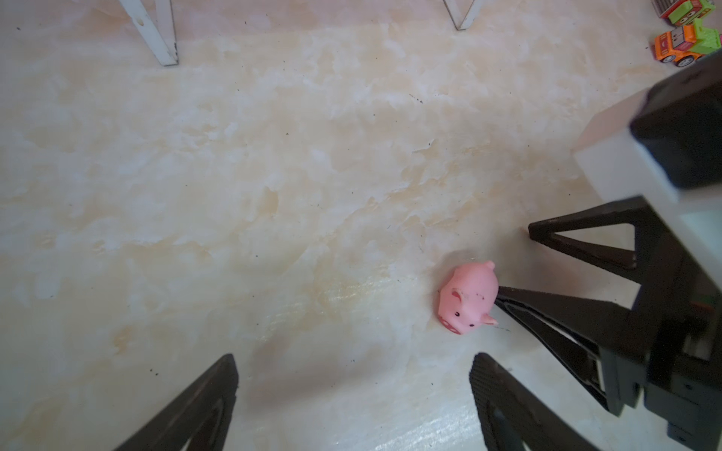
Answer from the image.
Is the pink pig inside 0.2 m of the manipulator's finger tips? True or false?
true
